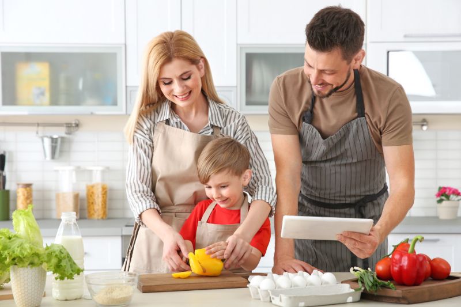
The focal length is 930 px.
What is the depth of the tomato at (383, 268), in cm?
265.5
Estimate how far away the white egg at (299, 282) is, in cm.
256.9
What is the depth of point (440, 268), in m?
2.69
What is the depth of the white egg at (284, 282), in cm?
256.6
